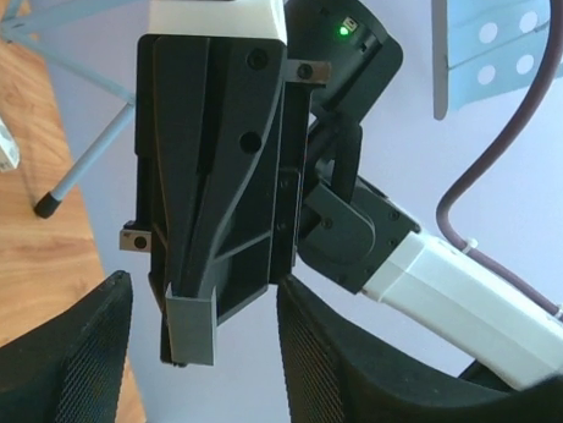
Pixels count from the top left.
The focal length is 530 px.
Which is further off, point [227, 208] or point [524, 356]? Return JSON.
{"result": "point [524, 356]"}
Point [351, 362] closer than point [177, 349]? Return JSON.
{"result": true}
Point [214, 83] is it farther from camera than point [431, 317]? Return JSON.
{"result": false}
